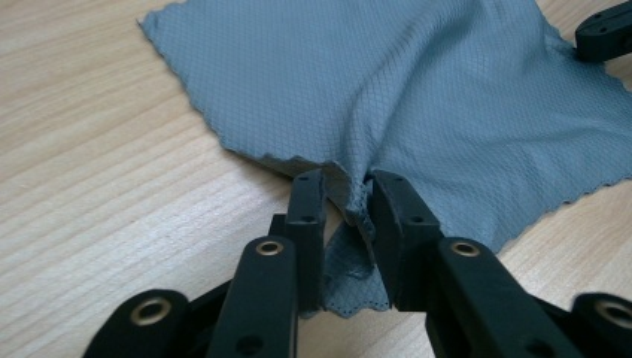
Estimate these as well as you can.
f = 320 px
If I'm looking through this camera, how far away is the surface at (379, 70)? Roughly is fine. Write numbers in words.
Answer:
fifteen centimetres
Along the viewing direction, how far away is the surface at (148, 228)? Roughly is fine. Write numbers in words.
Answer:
twelve centimetres
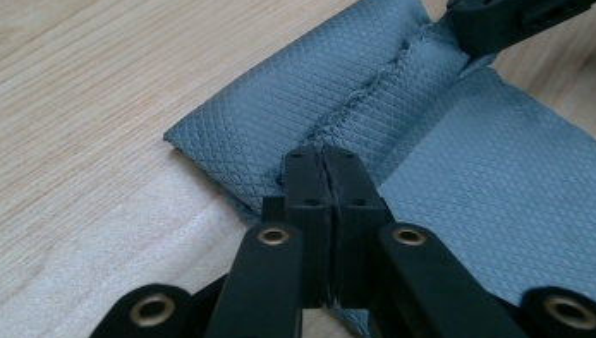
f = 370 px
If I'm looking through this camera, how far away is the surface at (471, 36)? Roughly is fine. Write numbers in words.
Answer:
thirteen centimetres
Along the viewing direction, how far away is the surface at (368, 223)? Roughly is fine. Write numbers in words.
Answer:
eight centimetres
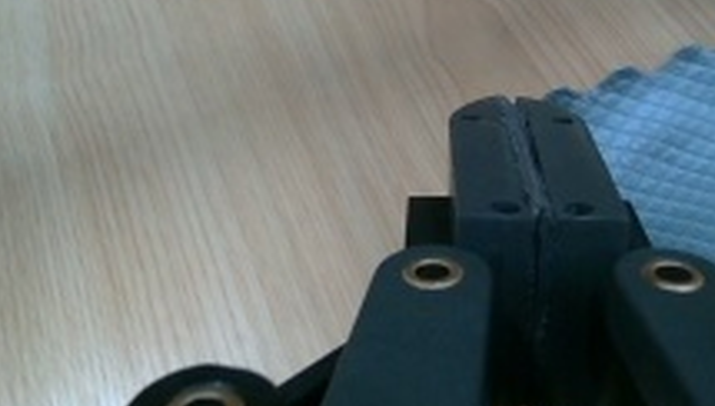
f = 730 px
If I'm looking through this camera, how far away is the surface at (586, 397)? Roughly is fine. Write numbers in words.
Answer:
eight centimetres
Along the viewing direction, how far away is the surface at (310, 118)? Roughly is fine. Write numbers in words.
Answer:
eighteen centimetres
